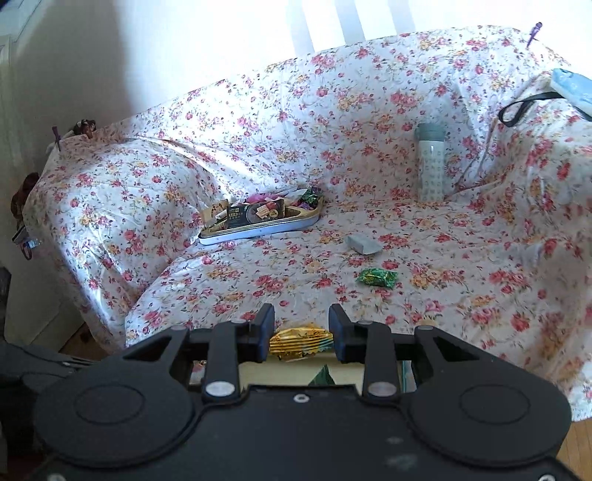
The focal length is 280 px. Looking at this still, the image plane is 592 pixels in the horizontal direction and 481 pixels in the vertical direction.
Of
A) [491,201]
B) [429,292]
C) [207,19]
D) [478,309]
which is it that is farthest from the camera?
[207,19]

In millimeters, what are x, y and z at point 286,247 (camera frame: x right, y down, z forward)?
(-33, 9, 549)

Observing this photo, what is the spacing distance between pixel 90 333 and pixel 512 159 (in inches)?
82.59

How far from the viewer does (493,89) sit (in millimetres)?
431

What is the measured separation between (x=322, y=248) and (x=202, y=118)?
48.2 cm

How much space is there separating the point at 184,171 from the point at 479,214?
0.72 m

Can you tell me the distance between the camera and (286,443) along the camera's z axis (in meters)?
0.04

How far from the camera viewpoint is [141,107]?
72.2cm

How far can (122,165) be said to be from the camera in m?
0.59

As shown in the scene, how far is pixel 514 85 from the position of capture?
41.9 cm

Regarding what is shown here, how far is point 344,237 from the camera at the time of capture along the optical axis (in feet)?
1.74

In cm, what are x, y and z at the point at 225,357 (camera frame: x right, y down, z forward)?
(-2.1, 3.1, 6.9)

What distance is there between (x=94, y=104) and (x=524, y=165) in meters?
1.31

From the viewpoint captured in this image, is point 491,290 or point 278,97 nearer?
point 491,290

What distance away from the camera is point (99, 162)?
0.57 m

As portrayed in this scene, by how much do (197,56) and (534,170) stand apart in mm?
827

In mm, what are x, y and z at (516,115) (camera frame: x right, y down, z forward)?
(390, -233, 352)

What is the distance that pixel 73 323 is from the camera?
1.27 meters

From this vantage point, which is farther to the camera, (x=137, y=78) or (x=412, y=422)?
(x=137, y=78)

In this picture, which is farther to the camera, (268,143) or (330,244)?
(268,143)

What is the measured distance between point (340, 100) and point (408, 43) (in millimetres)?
220

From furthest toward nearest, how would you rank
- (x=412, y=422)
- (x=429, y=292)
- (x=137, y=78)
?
(x=137, y=78) → (x=429, y=292) → (x=412, y=422)

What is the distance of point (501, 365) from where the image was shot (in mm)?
55
